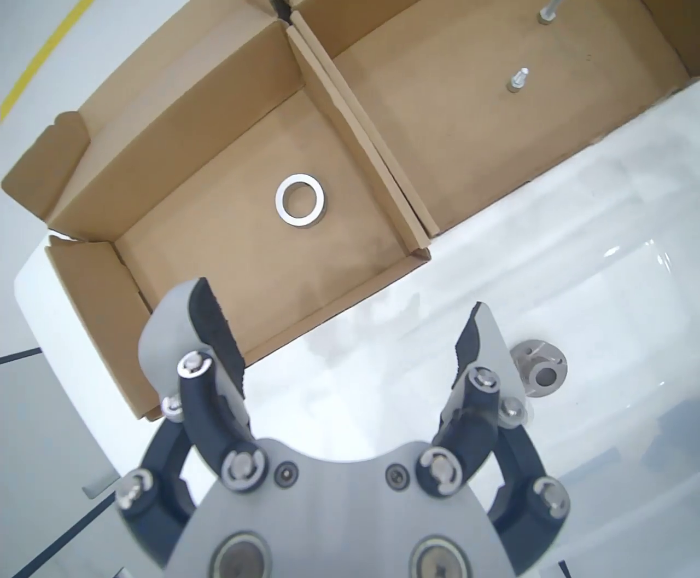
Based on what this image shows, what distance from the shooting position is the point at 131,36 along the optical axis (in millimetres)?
354

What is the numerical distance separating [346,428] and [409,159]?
0.948 ft

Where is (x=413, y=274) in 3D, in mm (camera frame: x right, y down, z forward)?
(72, -18, 262)

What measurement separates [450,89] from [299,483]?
0.32 m

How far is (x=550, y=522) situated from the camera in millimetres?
54

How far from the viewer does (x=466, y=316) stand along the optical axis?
258mm

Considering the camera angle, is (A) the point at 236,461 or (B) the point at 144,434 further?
(B) the point at 144,434

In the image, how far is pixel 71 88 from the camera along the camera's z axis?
1.233ft

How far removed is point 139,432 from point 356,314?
34.3 cm

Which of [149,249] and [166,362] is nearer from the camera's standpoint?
[166,362]

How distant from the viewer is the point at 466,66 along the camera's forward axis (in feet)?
0.76

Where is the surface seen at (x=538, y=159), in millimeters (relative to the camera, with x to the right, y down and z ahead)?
(183, -124, 231)

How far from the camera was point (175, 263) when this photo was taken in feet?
0.98

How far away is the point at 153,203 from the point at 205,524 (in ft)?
1.12

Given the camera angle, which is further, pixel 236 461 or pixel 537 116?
pixel 537 116

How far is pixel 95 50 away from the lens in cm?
36.7

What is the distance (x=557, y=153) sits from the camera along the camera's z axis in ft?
0.75
